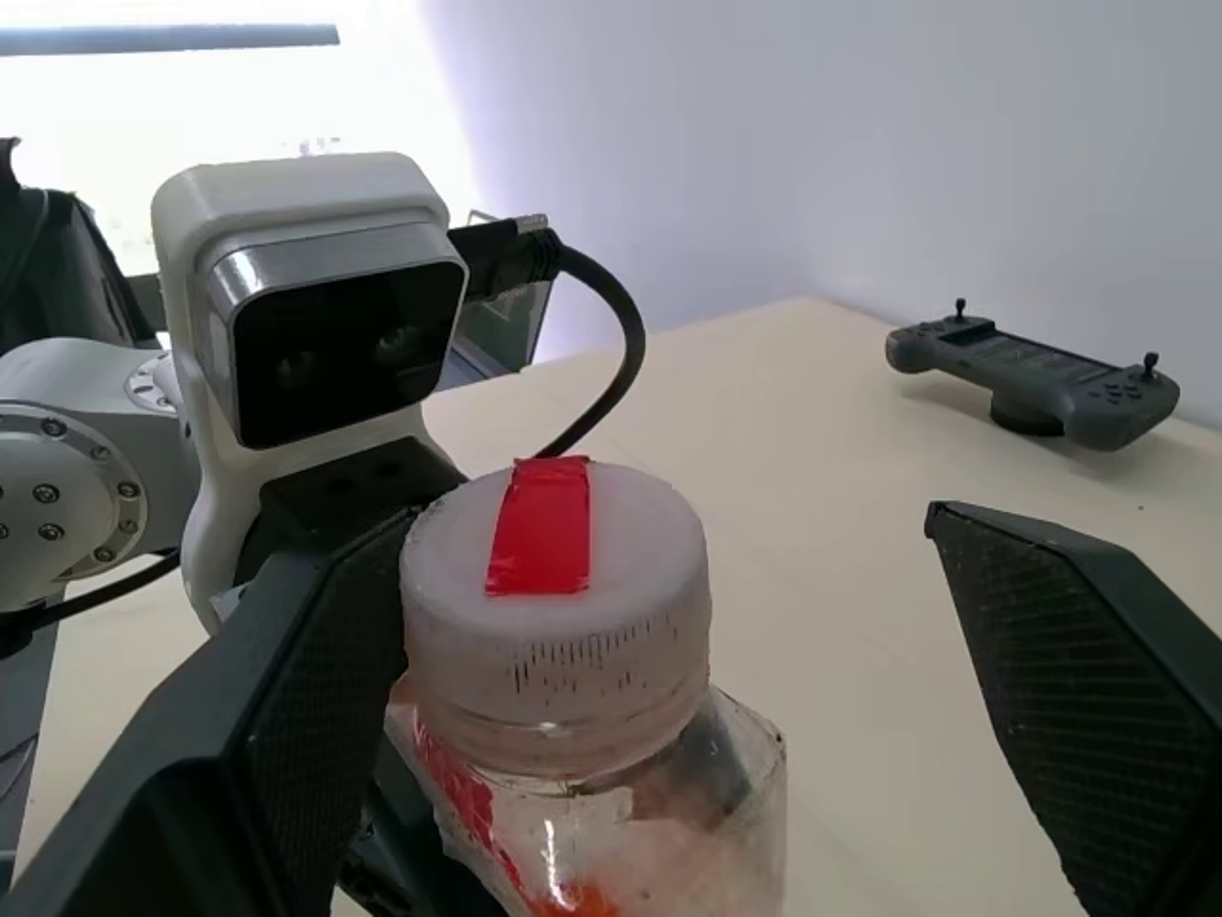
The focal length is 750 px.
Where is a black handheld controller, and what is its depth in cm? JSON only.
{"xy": [1051, 392], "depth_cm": 53.0}
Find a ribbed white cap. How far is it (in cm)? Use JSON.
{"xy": [541, 686], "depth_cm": 8.5}
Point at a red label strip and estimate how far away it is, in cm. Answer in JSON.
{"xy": [541, 543], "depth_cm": 9.1}
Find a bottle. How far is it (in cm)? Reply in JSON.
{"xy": [596, 782], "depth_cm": 9.3}
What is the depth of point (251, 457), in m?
0.152
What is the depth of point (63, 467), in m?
0.198
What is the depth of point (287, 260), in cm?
11.9
